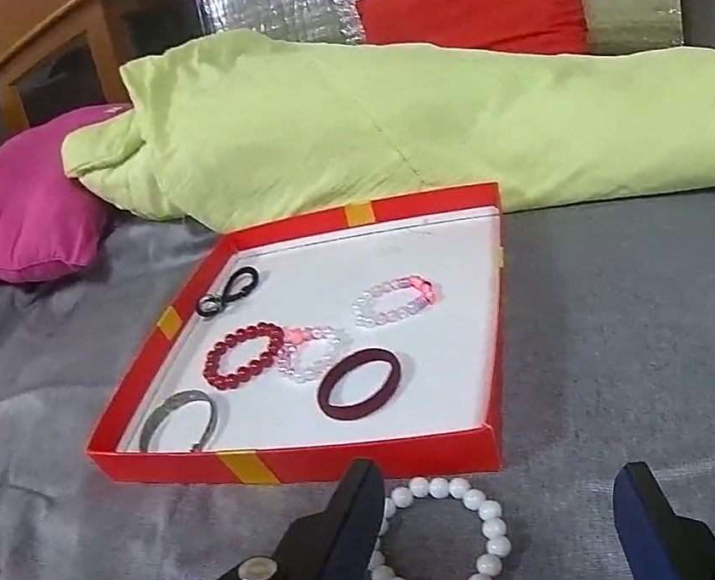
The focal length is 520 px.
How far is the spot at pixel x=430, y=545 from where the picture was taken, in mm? Approx. 202 millimetres
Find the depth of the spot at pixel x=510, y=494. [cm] Approx. 20.9 centimetres
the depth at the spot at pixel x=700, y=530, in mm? Approx. 71 millimetres
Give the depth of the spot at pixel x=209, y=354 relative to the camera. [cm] Approx. 37.2 centimetres
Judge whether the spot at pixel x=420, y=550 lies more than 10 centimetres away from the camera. Yes
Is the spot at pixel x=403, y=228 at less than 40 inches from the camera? Yes
